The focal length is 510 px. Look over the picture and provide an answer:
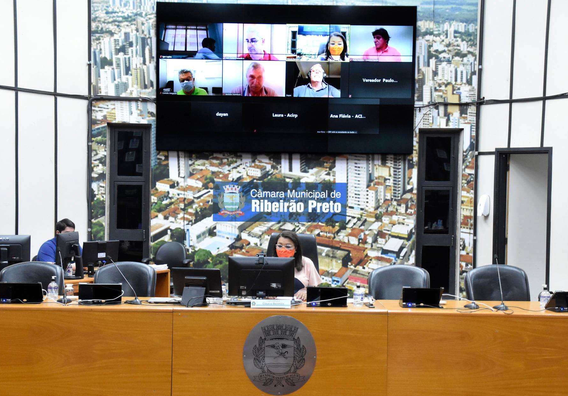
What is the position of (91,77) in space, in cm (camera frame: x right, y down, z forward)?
(-257, -161, 687)

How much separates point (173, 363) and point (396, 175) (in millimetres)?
4653

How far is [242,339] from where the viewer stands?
123 inches

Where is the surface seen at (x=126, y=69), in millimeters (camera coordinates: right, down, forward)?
(-2115, -1731, 6911)

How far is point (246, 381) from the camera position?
10.1 ft

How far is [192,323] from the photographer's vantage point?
3.13 meters

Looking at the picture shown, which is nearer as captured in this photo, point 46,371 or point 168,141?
point 46,371

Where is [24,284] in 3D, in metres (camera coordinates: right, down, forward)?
(-1.68, 0.56, 3.33)

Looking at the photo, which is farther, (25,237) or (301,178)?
(301,178)

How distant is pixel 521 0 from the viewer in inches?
251

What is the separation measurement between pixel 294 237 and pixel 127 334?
1.77 m

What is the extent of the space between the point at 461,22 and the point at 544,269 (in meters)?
3.49

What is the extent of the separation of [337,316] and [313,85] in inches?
169

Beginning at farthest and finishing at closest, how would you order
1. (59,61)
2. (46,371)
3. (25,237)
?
(59,61), (25,237), (46,371)

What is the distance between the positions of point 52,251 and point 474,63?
576 centimetres

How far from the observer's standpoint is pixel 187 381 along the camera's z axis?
3.08m

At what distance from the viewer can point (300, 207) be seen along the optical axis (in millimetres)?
6977

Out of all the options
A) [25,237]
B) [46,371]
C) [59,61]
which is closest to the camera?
[46,371]

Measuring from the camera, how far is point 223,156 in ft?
22.9

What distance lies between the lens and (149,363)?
10.1ft

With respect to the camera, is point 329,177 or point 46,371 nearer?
point 46,371

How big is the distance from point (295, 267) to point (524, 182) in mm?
3858

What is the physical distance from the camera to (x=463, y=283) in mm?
7012
